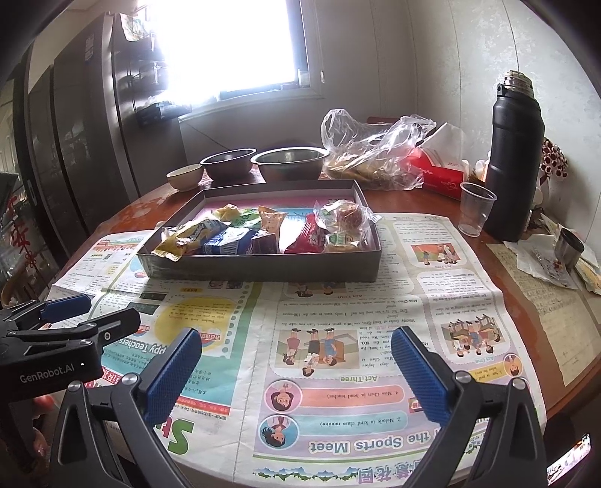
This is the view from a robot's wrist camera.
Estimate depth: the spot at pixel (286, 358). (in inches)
7.0 in

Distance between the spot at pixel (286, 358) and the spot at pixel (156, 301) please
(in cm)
17.2 cm

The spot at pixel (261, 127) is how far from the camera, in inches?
48.0 in

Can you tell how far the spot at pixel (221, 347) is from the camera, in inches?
7.4 in

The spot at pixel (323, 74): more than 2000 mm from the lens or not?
No

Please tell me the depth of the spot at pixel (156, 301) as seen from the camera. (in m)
0.234 m

